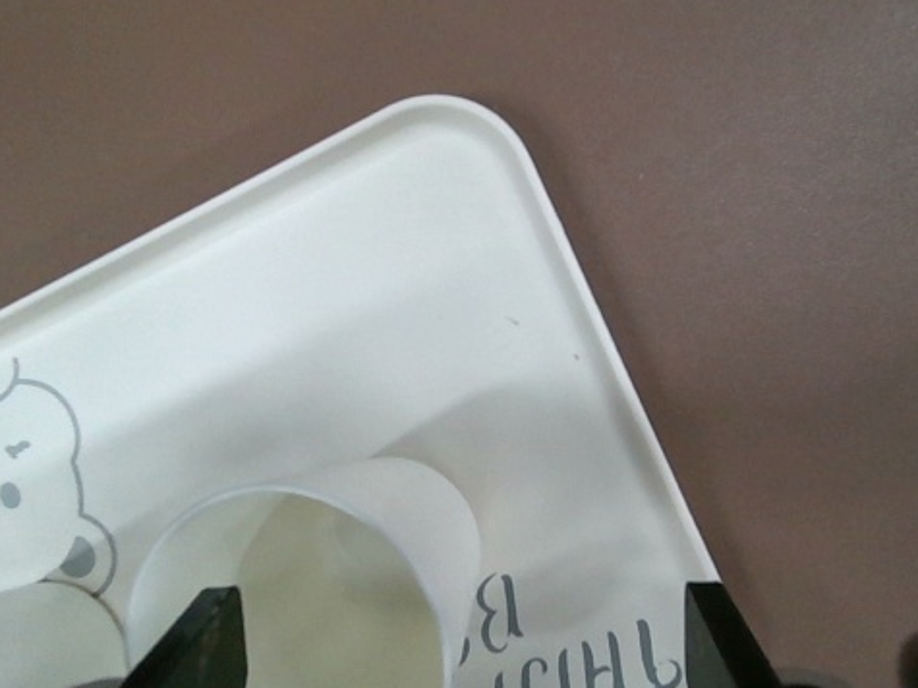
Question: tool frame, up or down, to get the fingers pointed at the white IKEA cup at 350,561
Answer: down

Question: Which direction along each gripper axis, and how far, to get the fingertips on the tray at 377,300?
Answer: 3.2 cm left; 5.8 cm up; 8.4 cm forward

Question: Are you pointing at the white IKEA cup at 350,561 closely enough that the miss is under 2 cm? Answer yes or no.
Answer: no

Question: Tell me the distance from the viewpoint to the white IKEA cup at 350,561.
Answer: approx. 23.4 cm

